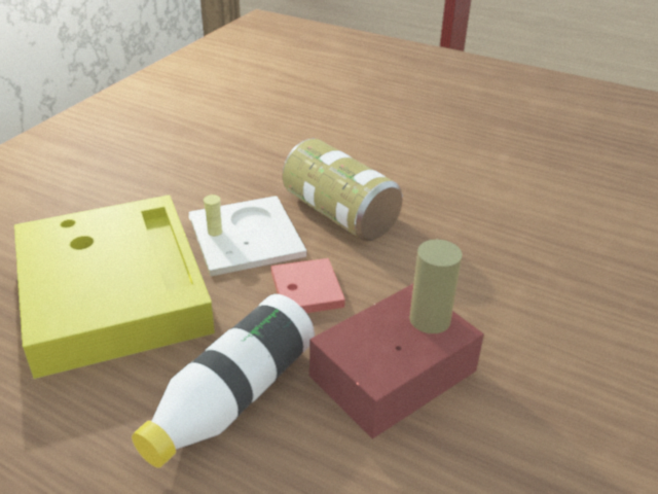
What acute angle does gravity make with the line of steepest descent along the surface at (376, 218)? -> 0°
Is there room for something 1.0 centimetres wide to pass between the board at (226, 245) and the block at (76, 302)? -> yes
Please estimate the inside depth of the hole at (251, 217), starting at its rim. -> 0.7 centimetres
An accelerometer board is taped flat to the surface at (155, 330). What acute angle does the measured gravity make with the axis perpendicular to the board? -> 90°
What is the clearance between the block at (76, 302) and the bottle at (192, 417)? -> 3.4 centimetres
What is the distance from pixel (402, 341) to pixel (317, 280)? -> 13.4 centimetres
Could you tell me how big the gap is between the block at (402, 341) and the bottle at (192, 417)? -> 0.8 centimetres
